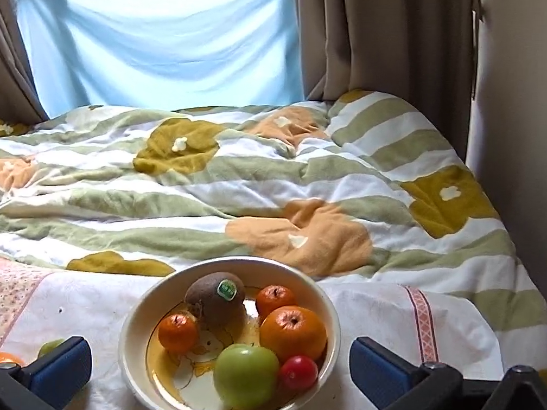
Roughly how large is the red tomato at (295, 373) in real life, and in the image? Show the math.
Actual span ≈ 3.1 cm
Edge pixels: (278, 373), (318, 373)
Apparent span = 318 - 278 = 40 px
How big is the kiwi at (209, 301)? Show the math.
Actual span ≈ 5.8 cm
Edge pixels: (192, 313), (241, 281)
Apparent span = √((241 - 192)² + (313 - 281)²) = 59 px
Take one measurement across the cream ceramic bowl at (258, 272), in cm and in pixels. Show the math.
Actual span ≈ 19.5 cm
Edge pixels: (126, 381), (334, 308)
Apparent span = √((334 - 126)² + (381 - 308)²) = 220 px
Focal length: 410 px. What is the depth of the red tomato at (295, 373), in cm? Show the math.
Distance from the camera = focal length × actual span / apparent span = 410 × 3.1 / 40 = 31.8 cm
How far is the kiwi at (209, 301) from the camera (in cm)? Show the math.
Distance from the camera = focal length × actual span / apparent span = 410 × 5.8 / 59 = 40.3 cm
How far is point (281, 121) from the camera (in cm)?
115.1
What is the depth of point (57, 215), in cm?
95.6
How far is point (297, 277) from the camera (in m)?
0.40
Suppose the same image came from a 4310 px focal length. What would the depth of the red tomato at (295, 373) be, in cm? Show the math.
Distance from the camera = focal length × actual span / apparent span = 4310 × 3.1 / 40 = 334.0 cm
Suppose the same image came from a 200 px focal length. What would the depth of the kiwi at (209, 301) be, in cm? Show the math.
Distance from the camera = focal length × actual span / apparent span = 200 × 5.8 / 59 = 19.7 cm
